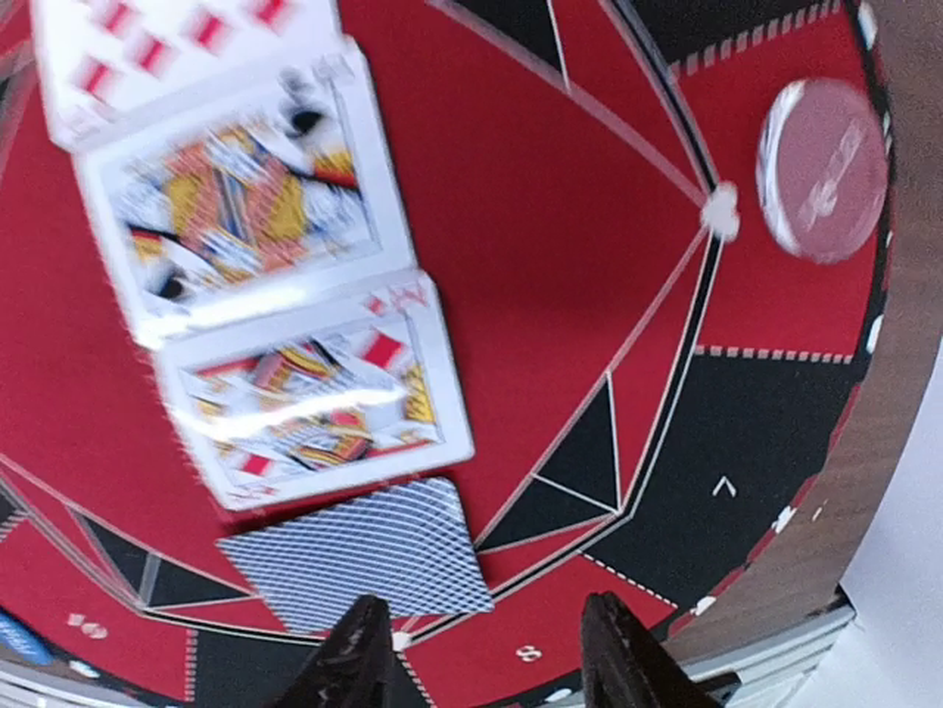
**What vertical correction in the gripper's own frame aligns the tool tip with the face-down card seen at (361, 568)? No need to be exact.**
down: 50 millimeters

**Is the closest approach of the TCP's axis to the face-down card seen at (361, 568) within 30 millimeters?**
no

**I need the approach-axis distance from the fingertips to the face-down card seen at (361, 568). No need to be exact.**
about 57 millimeters

